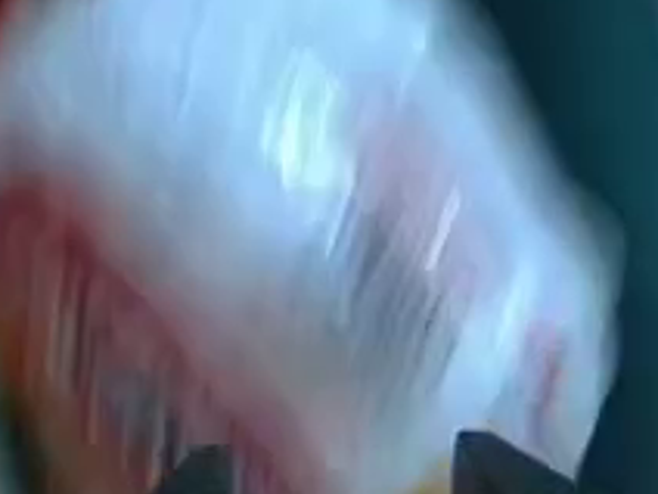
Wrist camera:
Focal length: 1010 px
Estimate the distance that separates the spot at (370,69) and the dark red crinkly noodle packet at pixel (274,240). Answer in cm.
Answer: As the crow flies, the spot at (370,69) to the dark red crinkly noodle packet at pixel (274,240) is 2.9 centimetres.
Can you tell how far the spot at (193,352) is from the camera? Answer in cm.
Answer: The z-distance from the camera to the spot at (193,352) is 13.2 centimetres.
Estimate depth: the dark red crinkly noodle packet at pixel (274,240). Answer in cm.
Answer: The distance between the lens and the dark red crinkly noodle packet at pixel (274,240) is 13.5 centimetres.
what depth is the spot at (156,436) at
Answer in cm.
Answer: In camera coordinates, the spot at (156,436) has a depth of 13.4 centimetres.
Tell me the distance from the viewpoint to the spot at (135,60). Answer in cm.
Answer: The camera is separated from the spot at (135,60) by 13.2 centimetres.
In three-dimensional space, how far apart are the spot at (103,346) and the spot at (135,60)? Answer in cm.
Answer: The estimated distance from the spot at (135,60) to the spot at (103,346) is 3.8 centimetres.
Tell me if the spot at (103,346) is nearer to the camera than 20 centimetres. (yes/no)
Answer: yes
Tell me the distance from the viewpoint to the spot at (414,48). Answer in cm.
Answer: From the lens, the spot at (414,48) is about 15.0 centimetres away.
